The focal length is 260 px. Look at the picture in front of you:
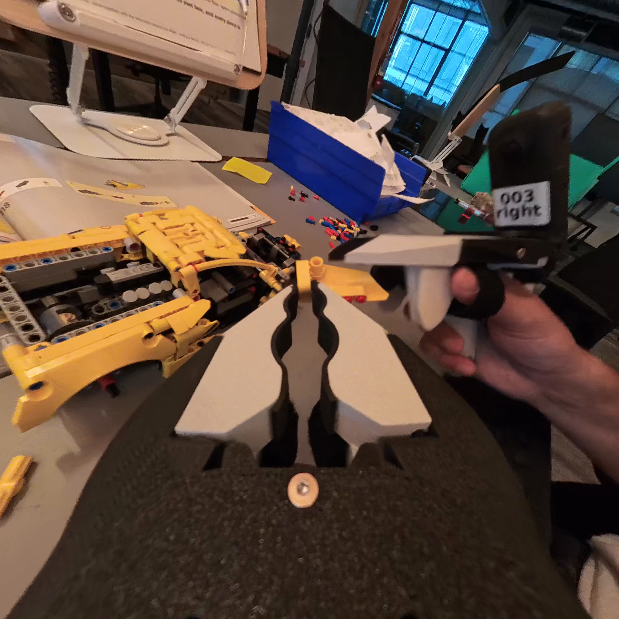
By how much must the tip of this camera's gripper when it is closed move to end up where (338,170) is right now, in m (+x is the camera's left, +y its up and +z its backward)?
(-0.053, 0.235, -0.311)

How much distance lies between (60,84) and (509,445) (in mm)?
2144

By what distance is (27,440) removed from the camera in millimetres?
135

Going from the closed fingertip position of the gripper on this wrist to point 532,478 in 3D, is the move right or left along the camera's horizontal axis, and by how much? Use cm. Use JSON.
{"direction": "right", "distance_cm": 17.0}

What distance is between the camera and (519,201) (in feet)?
0.642

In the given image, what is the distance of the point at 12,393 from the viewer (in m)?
0.146

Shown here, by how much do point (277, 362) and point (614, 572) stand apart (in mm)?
352

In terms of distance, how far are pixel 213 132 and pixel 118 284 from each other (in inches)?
21.84

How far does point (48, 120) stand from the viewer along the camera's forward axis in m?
0.361

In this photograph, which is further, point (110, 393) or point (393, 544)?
point (110, 393)

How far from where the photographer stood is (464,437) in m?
0.063

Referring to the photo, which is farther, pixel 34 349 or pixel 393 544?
pixel 34 349

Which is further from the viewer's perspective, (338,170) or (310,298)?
(338,170)

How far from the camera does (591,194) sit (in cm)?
456.1

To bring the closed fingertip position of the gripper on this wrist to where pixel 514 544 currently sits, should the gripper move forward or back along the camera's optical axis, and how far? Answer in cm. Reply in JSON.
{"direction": "back", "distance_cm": 10.7}

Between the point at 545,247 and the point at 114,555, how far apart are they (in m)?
0.222

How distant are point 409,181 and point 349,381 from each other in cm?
62.4

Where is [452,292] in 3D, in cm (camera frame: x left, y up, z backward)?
(-9.0, 1.0, -16.4)

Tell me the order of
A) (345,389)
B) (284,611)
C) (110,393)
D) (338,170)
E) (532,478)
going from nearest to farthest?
(284,611), (345,389), (110,393), (532,478), (338,170)

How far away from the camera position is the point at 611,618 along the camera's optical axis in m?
0.187

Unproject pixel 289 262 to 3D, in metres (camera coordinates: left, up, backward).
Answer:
(0.021, 0.050, -0.277)

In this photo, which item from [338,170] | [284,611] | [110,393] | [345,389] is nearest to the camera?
[284,611]

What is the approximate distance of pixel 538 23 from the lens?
14.693ft

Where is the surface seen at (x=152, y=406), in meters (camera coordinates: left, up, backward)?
(0.042, -0.026, -0.070)

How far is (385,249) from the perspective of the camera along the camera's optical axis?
0.146 meters

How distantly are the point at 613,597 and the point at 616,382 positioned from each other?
0.544 ft

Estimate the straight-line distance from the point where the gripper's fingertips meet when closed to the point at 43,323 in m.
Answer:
0.163
